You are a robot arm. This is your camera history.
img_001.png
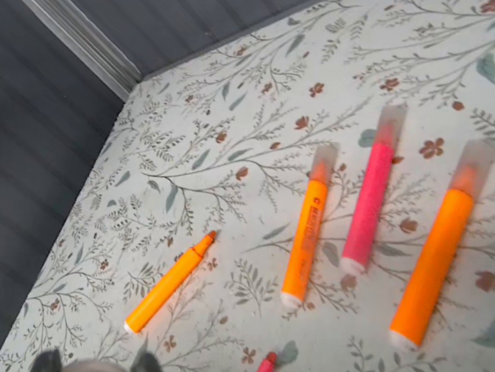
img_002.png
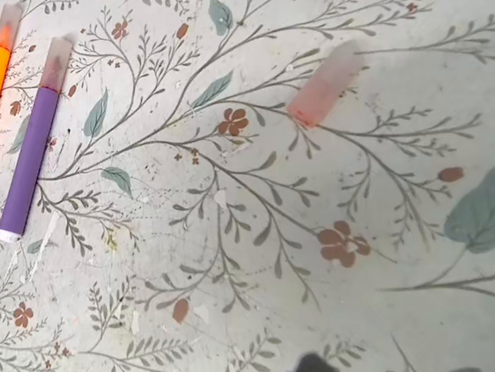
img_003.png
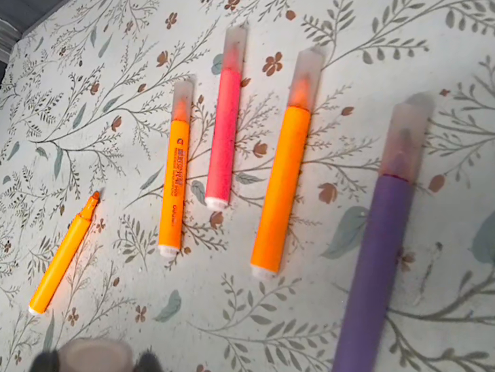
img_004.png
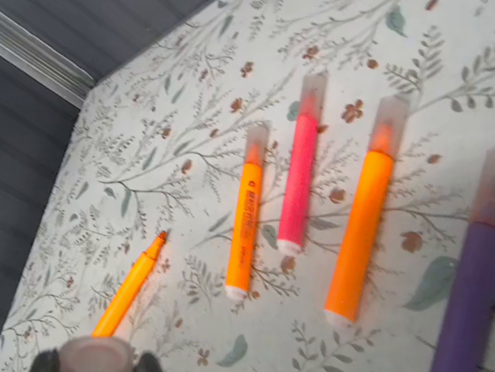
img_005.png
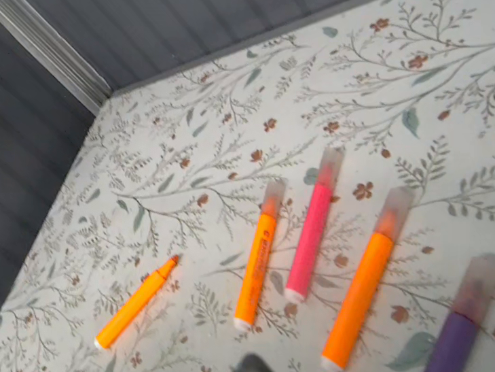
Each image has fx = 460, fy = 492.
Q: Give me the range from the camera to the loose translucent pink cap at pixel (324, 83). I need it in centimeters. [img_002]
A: It's about 24.4 cm away.
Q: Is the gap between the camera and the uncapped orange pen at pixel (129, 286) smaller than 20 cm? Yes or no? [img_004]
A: no
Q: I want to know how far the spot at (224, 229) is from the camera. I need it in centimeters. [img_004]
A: Looks like 39.2 cm.
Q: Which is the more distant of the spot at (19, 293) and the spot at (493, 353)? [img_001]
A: The spot at (19, 293) is the farther one.
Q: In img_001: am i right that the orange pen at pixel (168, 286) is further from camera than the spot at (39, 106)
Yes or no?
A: no
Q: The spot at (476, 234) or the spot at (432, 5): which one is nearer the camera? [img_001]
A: The spot at (476, 234), it seems.
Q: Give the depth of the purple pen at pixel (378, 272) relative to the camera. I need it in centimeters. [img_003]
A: It's about 25.1 cm away.
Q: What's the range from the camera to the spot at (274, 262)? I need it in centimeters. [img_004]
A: I'd estimate 34.5 cm.
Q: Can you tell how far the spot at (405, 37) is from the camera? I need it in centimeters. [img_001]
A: Somewhere near 46.6 cm.
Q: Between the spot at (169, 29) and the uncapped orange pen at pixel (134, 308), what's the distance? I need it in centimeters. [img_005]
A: Looks like 43.0 cm.
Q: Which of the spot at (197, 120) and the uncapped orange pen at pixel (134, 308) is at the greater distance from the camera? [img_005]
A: My answer is the spot at (197, 120).
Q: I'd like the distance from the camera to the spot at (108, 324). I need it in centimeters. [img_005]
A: The depth is 50.2 cm.
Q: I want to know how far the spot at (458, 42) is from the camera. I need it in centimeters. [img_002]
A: The camera is 23.3 cm from the spot at (458, 42).
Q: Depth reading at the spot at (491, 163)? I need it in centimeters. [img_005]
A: The spot at (491, 163) sits about 39.1 cm away.
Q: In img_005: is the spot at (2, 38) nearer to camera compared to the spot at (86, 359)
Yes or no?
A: no
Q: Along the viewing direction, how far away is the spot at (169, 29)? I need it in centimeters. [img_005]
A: The spot at (169, 29) sits about 72.1 cm away.
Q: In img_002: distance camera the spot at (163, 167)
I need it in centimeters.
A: It's roughly 25.7 cm from the lens.
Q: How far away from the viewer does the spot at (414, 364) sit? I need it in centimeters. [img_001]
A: Somewhere near 31.5 cm.
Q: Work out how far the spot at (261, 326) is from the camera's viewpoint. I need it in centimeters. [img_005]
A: 41.0 cm, roughly.
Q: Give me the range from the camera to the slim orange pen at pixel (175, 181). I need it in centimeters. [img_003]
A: Around 34.5 cm.
